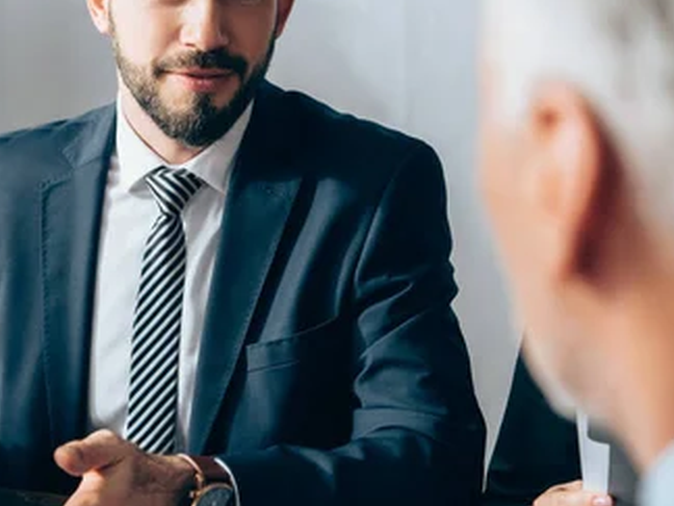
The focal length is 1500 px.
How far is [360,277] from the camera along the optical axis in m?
1.76

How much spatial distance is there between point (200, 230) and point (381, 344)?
0.28 m

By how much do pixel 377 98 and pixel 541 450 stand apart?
72.0 inches

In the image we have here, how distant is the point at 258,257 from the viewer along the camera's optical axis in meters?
1.78

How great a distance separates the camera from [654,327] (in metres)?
0.61

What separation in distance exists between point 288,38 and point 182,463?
7.17 feet

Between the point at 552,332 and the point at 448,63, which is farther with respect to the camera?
the point at 448,63

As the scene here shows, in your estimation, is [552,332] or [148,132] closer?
[552,332]

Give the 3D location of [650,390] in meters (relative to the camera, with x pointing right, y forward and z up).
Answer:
(0.13, 0.63, -0.06)

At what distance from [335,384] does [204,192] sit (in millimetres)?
287

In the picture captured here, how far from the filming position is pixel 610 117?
1.94 feet

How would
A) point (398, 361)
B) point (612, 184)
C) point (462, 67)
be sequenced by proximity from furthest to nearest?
point (462, 67) > point (398, 361) > point (612, 184)

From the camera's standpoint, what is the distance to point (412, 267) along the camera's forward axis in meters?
1.77

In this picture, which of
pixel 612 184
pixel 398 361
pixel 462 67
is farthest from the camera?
pixel 462 67

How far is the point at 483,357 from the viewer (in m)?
3.47

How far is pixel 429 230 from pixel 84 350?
44cm

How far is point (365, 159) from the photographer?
1837 millimetres

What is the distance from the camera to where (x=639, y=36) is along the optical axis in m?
0.57

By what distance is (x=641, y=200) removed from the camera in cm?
60

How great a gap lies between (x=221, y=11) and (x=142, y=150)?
198mm

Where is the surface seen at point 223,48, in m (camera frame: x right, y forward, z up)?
(-0.14, 1.81, 0.25)

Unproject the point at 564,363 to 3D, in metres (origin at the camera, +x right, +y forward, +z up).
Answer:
(0.10, 0.67, -0.05)

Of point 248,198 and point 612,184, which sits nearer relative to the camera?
point 612,184
